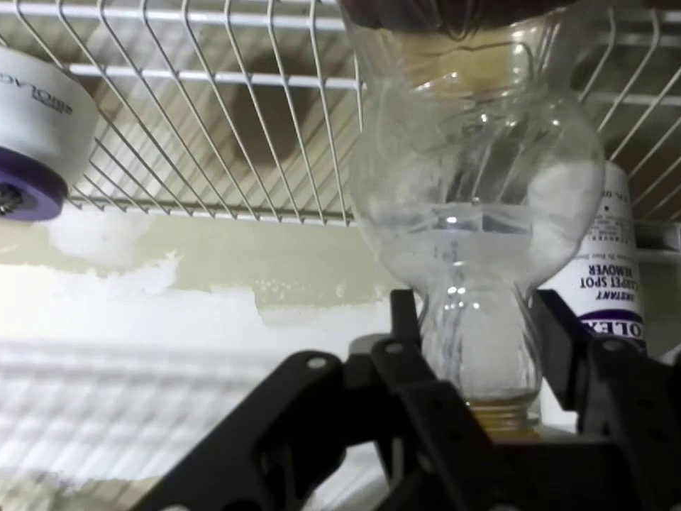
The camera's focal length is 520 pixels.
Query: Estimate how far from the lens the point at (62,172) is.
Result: 0.375 metres, roughly.
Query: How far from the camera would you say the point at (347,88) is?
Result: It's 0.357 metres away.
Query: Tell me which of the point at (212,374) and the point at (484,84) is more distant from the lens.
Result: Probably the point at (212,374).
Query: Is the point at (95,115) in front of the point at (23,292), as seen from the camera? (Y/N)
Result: Y.
